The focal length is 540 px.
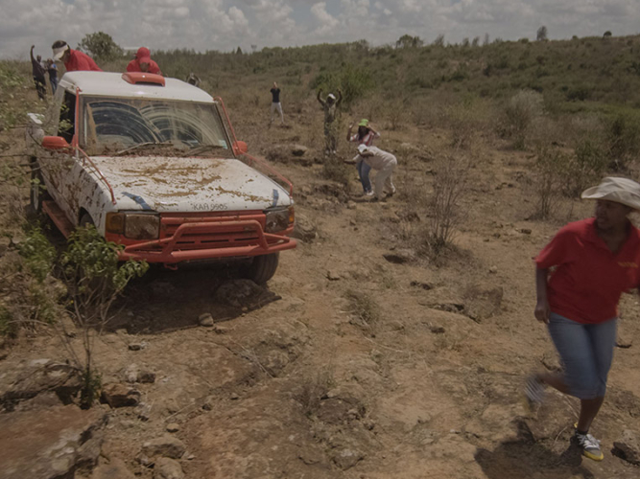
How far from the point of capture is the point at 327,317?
16.7ft

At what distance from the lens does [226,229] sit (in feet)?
14.3

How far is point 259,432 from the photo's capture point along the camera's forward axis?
10.6 feet

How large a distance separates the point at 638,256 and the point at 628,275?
12cm

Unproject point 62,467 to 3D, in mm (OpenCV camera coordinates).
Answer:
(-1070, 948, 2268)

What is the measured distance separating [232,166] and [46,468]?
11.4 feet

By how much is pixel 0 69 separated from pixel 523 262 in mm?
6309

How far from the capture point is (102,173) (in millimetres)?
4363

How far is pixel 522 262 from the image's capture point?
7.34m

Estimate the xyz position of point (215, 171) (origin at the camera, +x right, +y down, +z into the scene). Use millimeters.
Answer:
(-964, -632, 5020)

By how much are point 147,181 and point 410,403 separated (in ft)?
8.80

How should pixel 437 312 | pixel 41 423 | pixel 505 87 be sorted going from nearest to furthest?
pixel 41 423, pixel 437 312, pixel 505 87

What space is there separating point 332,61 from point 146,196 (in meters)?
40.2

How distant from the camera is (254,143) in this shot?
12866 millimetres

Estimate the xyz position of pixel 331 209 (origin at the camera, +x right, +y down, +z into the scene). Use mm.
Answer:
(187, -492, 8859)

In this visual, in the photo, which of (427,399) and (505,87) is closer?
(427,399)

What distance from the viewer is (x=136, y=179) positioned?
444 cm

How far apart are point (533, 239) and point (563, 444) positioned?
5.40 meters

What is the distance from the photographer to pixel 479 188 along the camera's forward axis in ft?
36.7

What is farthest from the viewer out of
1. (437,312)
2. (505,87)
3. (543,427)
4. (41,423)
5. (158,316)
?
(505,87)

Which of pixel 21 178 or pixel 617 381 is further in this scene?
pixel 617 381

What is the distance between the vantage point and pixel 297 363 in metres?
4.24

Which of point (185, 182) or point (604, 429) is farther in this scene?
point (185, 182)
